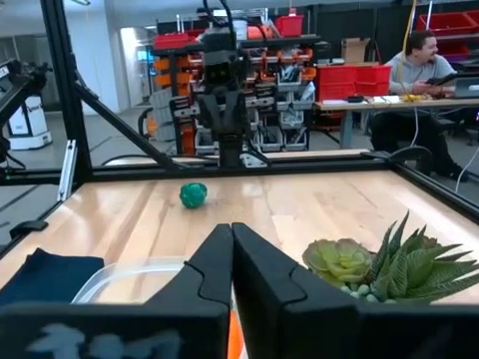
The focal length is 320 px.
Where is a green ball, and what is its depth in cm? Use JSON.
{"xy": [193, 193], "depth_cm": 58.8}
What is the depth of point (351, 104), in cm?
192.1
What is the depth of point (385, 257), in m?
0.269
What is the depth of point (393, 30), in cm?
345.7
